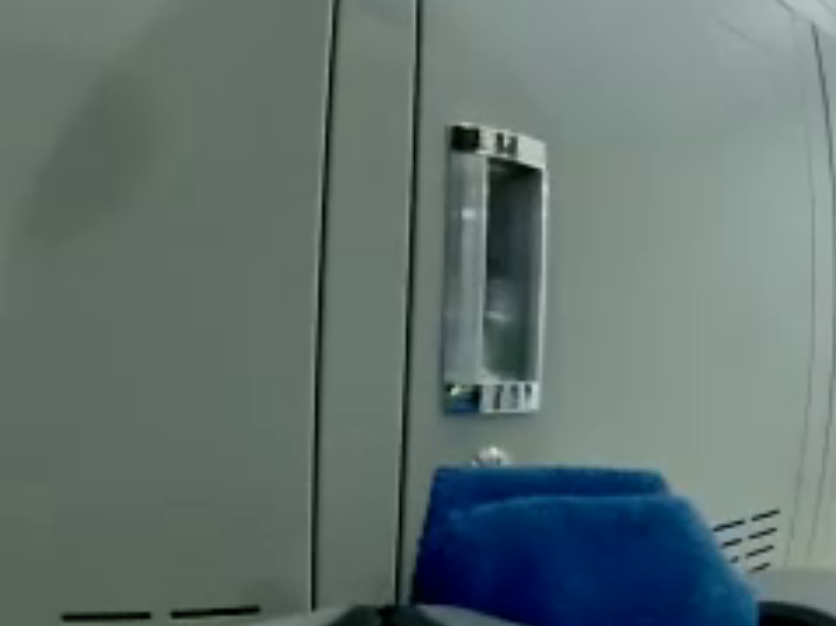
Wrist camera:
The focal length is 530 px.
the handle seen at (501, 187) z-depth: 0.189 m
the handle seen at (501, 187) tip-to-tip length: 0.105 m
